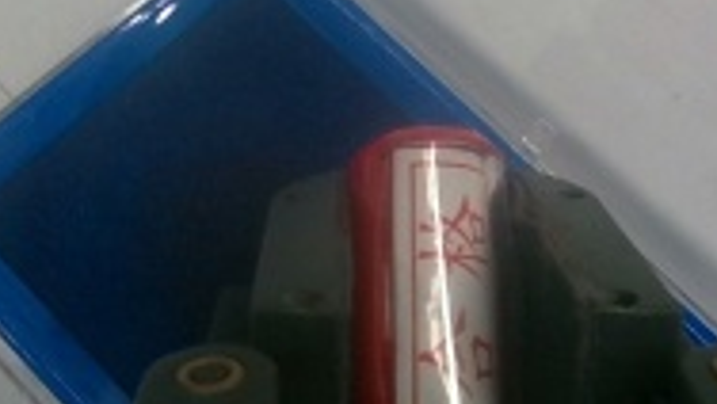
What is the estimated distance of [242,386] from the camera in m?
0.070

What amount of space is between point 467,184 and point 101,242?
0.066 m

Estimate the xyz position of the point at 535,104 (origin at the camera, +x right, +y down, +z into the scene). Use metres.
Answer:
(0.035, -0.019, 0.165)

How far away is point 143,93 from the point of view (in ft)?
0.469

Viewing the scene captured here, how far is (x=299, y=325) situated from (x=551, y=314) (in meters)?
0.026

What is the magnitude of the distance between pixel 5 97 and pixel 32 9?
0.019 metres

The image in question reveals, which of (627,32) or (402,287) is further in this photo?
(627,32)

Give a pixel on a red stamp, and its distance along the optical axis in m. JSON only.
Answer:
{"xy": [432, 314], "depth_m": 0.092}

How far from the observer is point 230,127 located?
14.3cm

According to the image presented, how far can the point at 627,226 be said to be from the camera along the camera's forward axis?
160mm

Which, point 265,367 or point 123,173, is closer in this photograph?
point 265,367

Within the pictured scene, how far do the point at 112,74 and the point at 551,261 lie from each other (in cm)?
9.0

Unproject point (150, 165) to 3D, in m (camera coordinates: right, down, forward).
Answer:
(-0.035, -0.006, 0.140)

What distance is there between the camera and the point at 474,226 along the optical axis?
0.097 meters

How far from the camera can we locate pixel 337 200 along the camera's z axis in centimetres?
10.2

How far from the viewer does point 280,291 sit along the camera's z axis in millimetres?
79

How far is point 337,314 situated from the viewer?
77mm

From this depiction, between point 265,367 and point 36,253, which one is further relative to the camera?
point 36,253
